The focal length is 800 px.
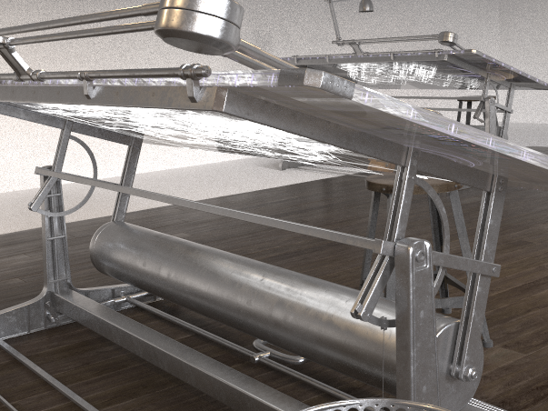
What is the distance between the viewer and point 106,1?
6.41 meters

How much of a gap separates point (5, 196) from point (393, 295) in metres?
4.12

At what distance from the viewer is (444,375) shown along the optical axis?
172 cm

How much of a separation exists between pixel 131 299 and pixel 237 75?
6.35 ft

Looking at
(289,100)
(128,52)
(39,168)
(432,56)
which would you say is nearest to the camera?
(289,100)

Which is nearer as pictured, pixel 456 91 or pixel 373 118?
pixel 373 118

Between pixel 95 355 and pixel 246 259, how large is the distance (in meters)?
0.69

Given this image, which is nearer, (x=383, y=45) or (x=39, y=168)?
(x=39, y=168)

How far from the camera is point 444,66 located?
18.2ft

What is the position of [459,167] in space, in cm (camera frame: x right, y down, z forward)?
(38, -8, 164)

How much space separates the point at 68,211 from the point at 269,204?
2.35 metres

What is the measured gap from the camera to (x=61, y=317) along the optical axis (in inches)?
114

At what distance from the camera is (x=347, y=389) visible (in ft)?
7.57

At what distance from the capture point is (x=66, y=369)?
2540mm

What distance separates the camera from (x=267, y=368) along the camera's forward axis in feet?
8.12

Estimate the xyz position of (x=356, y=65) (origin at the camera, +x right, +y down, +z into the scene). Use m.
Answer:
(0.63, -1.07, 6.09)

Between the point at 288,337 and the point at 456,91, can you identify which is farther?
the point at 456,91

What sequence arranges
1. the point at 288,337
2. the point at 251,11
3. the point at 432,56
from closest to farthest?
the point at 288,337 → the point at 432,56 → the point at 251,11

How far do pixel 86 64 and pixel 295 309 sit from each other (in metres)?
4.84

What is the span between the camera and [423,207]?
4759 mm

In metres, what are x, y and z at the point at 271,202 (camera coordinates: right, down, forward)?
(-0.02, -0.02, 5.17)

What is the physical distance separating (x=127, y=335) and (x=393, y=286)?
0.82 meters

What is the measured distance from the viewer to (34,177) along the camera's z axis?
6237mm
